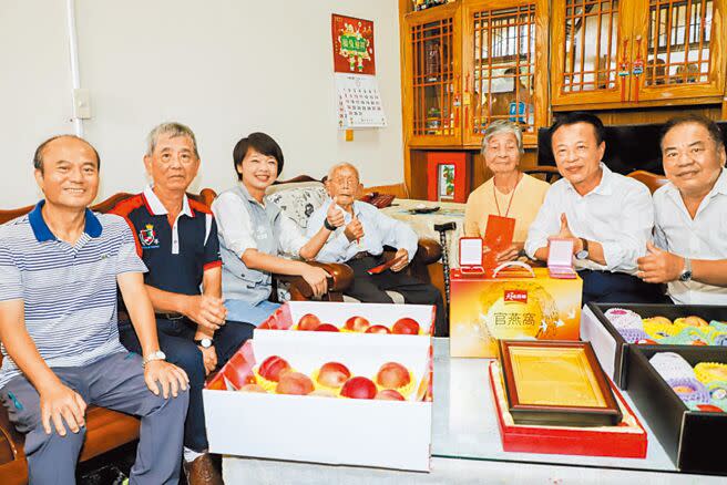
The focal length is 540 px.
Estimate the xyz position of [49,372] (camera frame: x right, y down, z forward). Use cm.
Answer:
(-80, 33, 137)

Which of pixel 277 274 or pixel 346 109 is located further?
pixel 346 109

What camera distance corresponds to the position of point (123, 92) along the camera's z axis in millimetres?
2459

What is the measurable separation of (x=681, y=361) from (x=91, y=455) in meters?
1.44

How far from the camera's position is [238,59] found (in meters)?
2.96

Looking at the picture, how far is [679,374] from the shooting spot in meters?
1.04

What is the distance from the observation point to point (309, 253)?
2.34m

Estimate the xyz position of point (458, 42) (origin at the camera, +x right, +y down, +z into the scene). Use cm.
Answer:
(65, -136, 367)

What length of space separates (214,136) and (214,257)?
1119 millimetres

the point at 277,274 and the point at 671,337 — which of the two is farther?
the point at 277,274

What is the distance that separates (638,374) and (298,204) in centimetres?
201

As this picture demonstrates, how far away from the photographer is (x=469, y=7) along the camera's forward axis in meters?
3.59

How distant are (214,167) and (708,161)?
2.22 meters

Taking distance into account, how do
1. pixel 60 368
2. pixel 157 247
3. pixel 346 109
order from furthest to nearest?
pixel 346 109
pixel 157 247
pixel 60 368

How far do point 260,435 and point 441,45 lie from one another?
11.3 ft

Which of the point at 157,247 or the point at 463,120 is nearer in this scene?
the point at 157,247

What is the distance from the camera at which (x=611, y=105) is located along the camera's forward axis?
10.4 ft

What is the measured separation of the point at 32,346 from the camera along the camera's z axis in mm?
1405

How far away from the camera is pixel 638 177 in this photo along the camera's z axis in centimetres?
238

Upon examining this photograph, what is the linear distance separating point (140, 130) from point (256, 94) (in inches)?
29.9

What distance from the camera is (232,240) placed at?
214 cm

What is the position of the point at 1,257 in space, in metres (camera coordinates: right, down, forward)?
(-0.95, 0.04, 1.41)

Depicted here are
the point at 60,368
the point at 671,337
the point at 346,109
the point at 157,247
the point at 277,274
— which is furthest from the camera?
the point at 346,109
